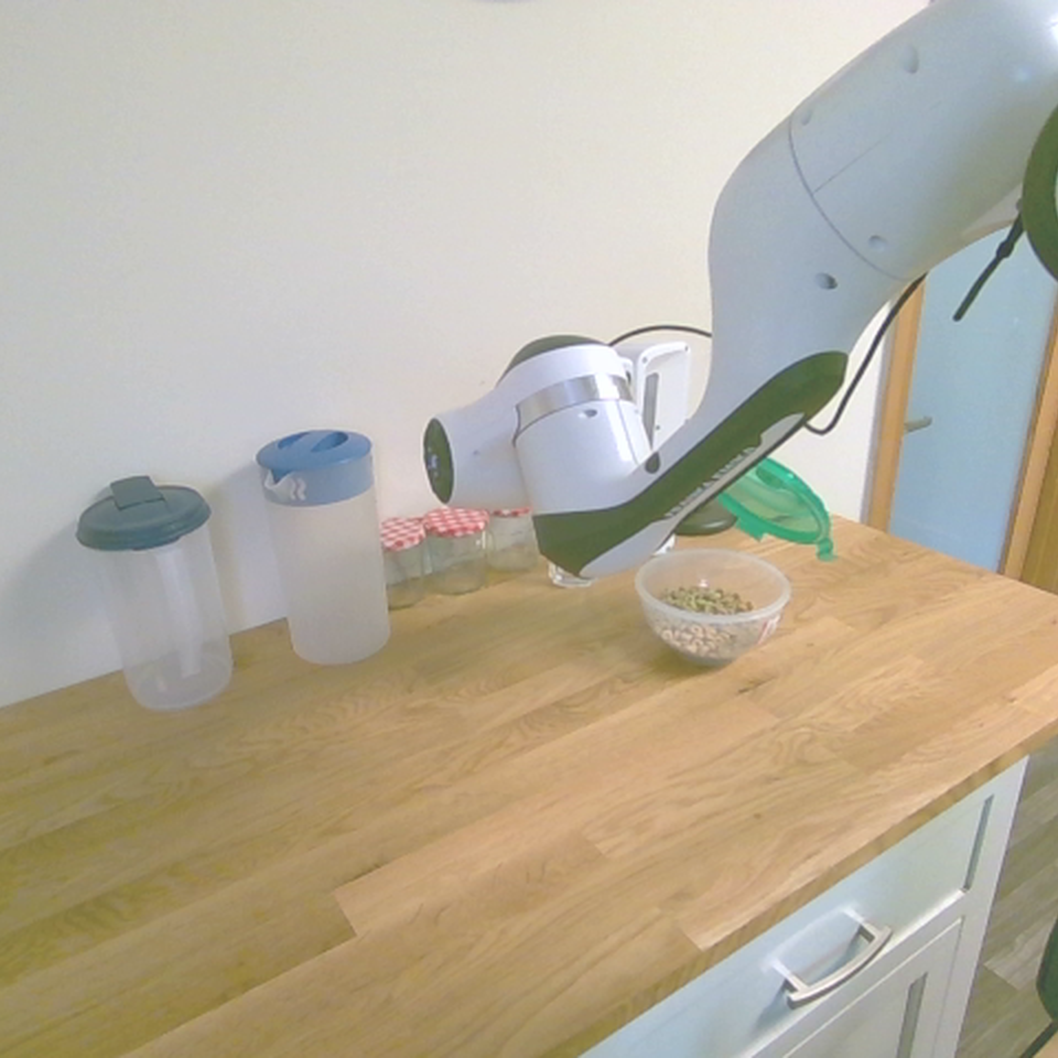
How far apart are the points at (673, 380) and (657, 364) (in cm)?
2.5
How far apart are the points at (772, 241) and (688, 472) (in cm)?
14.4
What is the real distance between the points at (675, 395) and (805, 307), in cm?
33.1
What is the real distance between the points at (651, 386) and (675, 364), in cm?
3.1
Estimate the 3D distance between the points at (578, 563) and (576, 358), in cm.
14.7
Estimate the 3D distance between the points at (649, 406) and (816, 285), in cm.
33.1
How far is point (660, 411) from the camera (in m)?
0.784
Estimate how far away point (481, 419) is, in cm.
66.0
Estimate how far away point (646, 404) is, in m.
0.778
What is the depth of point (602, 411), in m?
0.616
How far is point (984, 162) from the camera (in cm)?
38.6
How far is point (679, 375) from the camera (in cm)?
78.5
